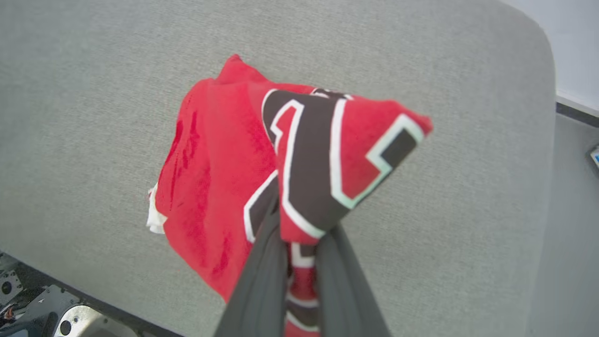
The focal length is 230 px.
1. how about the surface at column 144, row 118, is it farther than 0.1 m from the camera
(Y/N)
Y
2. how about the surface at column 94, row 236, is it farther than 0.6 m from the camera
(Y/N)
N
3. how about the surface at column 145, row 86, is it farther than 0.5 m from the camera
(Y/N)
N
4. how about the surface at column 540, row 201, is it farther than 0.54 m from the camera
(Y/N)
N
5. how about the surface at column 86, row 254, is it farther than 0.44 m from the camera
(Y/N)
N
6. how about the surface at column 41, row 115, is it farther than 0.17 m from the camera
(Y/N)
Y
